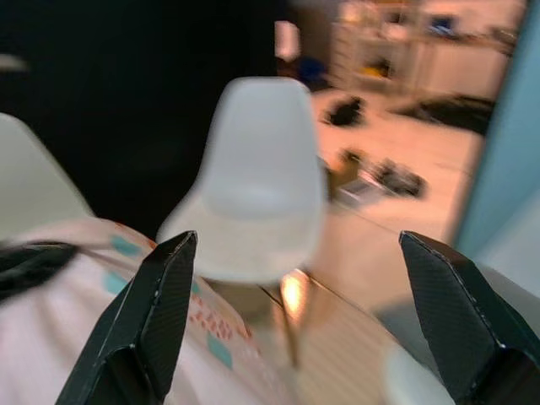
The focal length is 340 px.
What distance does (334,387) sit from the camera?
35.37 inches

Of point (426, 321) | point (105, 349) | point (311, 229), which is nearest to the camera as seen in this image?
point (105, 349)

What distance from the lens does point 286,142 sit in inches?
38.20

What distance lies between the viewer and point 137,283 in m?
0.083

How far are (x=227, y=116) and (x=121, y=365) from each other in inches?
38.84

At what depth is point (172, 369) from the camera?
8.4cm

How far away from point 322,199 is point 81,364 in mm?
895

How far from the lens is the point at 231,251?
0.856 m

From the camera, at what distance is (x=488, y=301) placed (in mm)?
75

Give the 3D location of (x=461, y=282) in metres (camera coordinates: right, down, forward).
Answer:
(0.045, 0.020, 0.081)

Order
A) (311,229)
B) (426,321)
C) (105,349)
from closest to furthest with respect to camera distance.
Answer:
(105,349)
(426,321)
(311,229)

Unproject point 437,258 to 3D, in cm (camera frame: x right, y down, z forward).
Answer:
(4.5, 1.6, 9.1)

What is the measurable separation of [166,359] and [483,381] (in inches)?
2.74

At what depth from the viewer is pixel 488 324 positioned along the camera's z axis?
0.232 feet

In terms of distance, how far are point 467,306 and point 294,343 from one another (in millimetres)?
958

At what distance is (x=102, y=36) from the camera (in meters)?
0.850

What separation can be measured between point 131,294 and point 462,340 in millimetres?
78

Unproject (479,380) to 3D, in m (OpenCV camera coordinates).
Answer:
(0.045, 0.039, 0.073)

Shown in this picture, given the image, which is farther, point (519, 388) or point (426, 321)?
point (426, 321)

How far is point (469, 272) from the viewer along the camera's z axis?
3.26 inches

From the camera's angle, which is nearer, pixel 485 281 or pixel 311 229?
pixel 485 281

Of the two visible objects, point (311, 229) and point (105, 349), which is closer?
point (105, 349)
